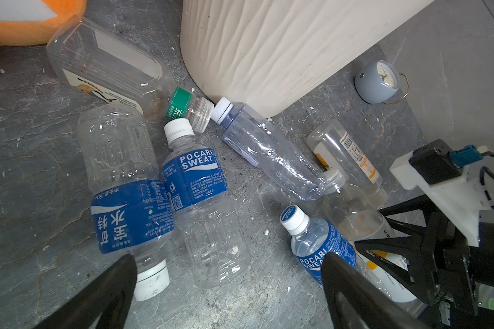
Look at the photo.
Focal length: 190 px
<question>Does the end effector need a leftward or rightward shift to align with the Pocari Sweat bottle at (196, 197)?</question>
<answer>left</answer>
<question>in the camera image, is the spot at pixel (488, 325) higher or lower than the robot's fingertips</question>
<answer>lower</answer>
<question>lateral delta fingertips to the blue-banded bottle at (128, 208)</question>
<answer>3.2 in left</answer>
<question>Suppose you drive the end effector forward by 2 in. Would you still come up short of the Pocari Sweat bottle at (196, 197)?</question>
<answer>yes</answer>
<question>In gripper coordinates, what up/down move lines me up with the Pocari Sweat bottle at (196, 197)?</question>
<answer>0.9 in down</answer>
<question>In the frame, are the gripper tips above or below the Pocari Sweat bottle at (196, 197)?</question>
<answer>below</answer>
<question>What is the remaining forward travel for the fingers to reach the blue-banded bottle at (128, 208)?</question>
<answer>about 2.4 in</answer>
